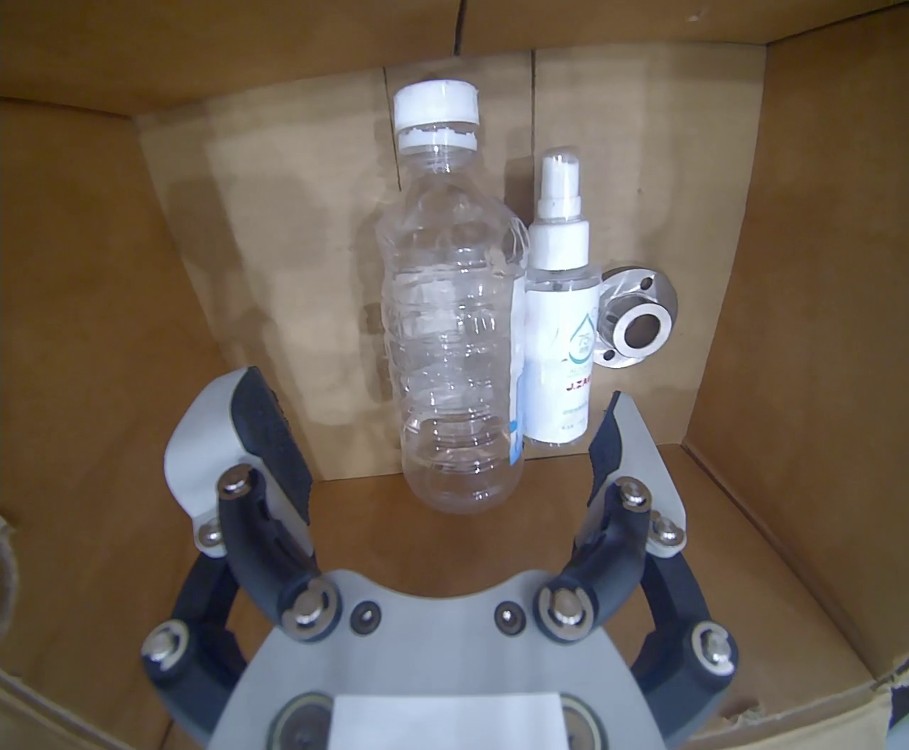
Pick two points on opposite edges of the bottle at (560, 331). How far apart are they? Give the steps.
Actual size ≈ 12.6 cm
Edges: (555, 445), (570, 149)
Size in pixels = √((570 − 555)² + (445 − 149)²) = 296 px
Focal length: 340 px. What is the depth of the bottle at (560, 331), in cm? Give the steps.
Depth = focal length × actual size / size in pixels = 340 × 12.6 / 296 = 14.5 cm
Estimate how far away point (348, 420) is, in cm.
22.1
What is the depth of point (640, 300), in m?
0.169
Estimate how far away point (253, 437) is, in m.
0.091
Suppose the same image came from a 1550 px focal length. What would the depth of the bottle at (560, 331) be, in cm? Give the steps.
Depth = focal length × actual size / size in pixels = 1550 × 12.6 / 296 = 66.0 cm
